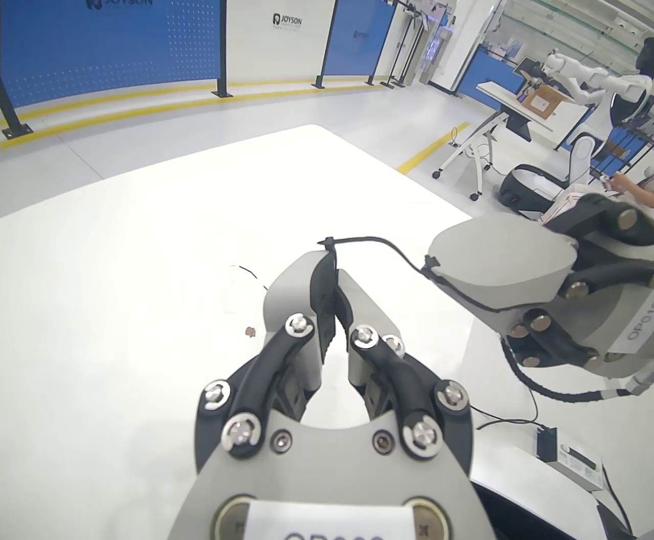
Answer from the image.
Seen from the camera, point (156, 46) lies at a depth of 154 centimetres.
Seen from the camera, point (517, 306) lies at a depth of 9 centimetres.
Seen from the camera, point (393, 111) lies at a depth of 323 centimetres.
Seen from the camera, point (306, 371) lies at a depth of 9 centimetres.
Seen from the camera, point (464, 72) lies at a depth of 434 centimetres.
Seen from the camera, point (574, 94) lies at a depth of 168 centimetres.
